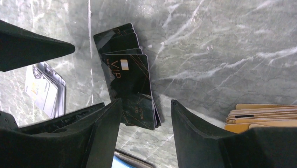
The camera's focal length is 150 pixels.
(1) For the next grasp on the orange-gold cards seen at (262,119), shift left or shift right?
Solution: Right.
